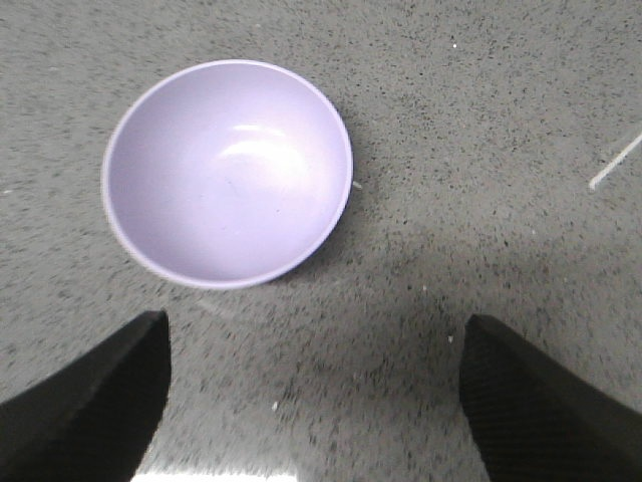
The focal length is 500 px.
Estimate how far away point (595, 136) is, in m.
0.334
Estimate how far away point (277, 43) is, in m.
0.367
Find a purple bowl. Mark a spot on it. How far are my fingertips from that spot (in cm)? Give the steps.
Where the fingertips would meet: pixel (320, 348), depth ≈ 12.0 cm
Purple bowl: pixel (228, 163), depth ≈ 32.1 cm
Ahead = object depth - fingertip depth = 32.1 - 12.0 = 20.1 cm
Right of the fingertips ≈ -5.9 cm
Down from the fingertips ≈ -7.0 cm
Straight-line distance = sqrt(ahead^2 + right^2 + down^2) = sqrt(20.1^2 + (-5.9)^2 + (-7.0)^2) = 22.1 cm
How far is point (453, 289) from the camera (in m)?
0.302
